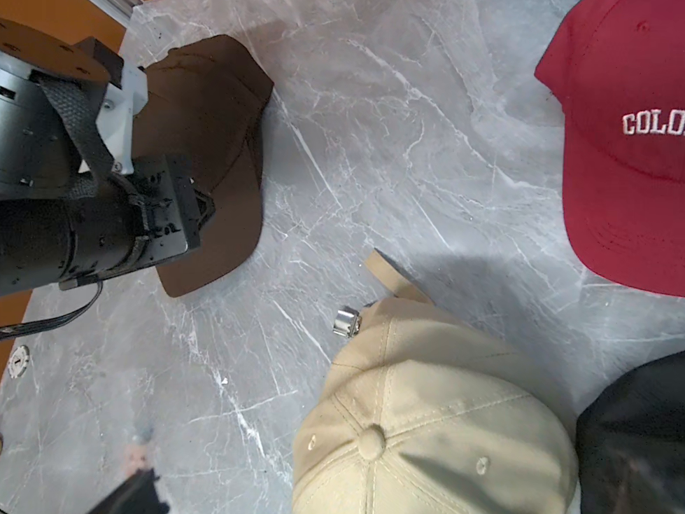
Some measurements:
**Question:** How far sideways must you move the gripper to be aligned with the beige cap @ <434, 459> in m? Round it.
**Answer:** Right 0.02m

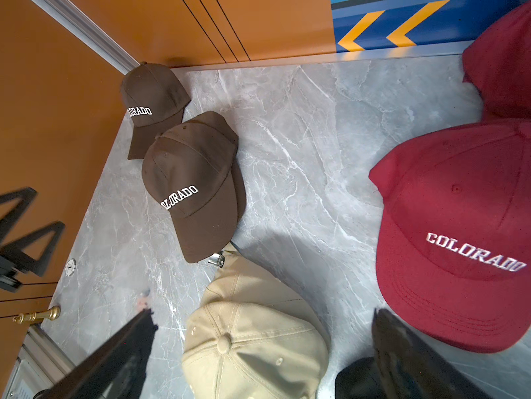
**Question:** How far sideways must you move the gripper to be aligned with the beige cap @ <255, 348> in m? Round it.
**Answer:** Left 0.01m

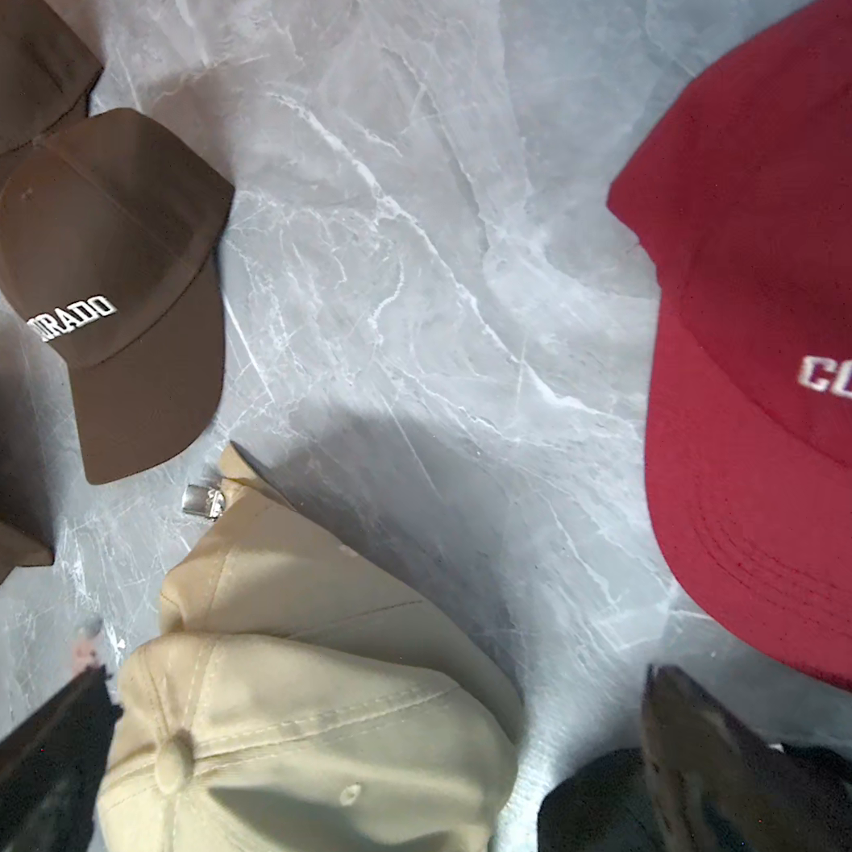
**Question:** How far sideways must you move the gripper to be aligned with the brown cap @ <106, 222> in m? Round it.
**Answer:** Left 0.16m

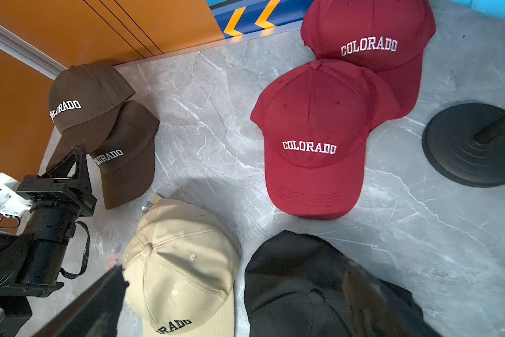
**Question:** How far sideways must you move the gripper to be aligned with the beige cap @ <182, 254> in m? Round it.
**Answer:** Left 0.08m

